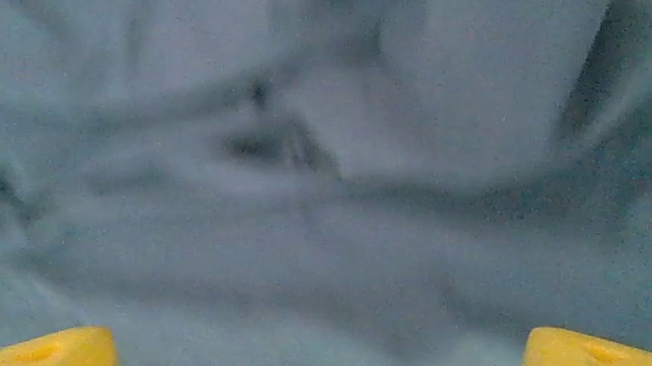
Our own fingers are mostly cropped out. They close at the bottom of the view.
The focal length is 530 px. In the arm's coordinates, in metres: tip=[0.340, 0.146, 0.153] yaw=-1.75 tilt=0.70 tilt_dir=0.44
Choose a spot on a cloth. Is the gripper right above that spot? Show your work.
Cloth: at (314, 110)
Where the gripper would land: (468, 267)
Error right in the image ≈ -0.070 m
Error up in the image ≈ 0.072 m
Image right, in the arm's axes = (cos(yaw), sin(yaw)) = (cos(-1.75), sin(-1.75)) = (-0.178, -0.984)
Image up, in the arm's axes = (-sin(yaw), cos(yaw)) = (0.984, -0.178)
Move = error right · image right + error up · image up = -0.070 · (-0.178, -0.984) + 0.072 · (0.984, -0.178) = (0.083, 0.056) m
Target = tip + move = (0.340, 0.146) + (0.083, 0.056) = (0.423, 0.202) m
Distance to move = √(0.083² + 0.056²) = 0.100 m
Lined up (within 0.02 m)? 0.100 ≥ 0.02, so no
